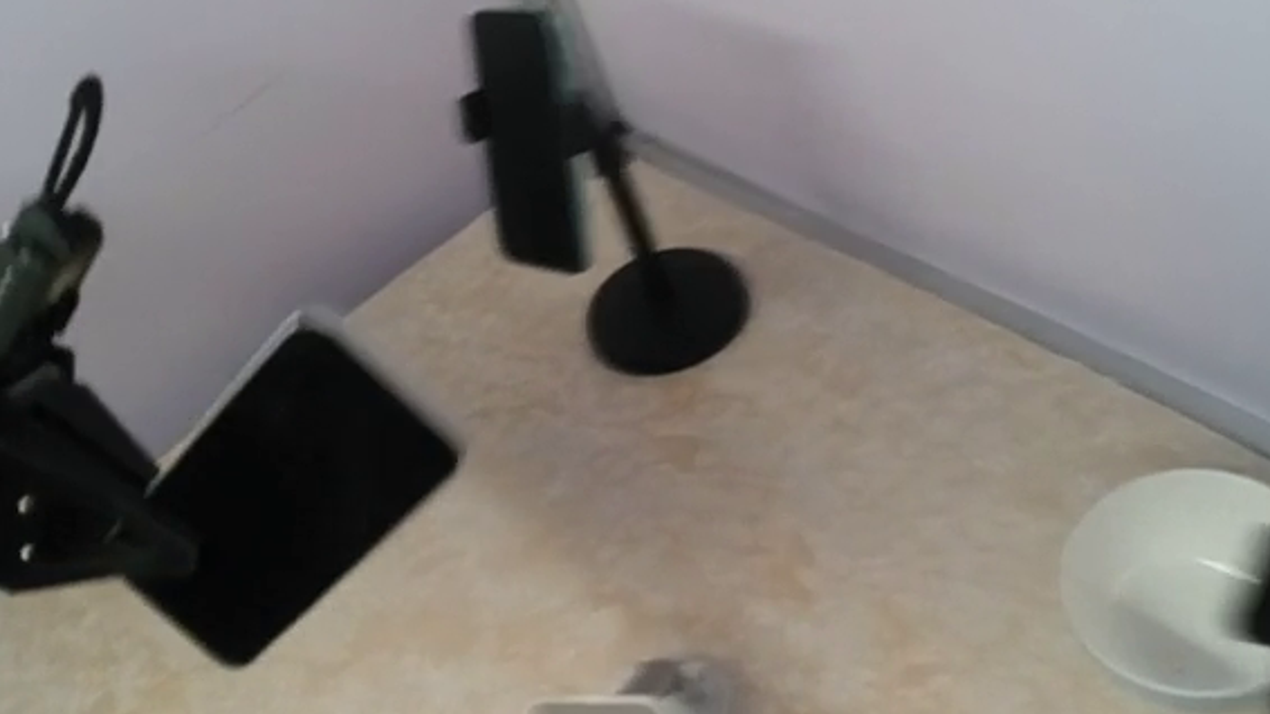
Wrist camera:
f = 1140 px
- What's the phone's width? (Unit: centimetres) Format: JSON
- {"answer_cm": 6.7}
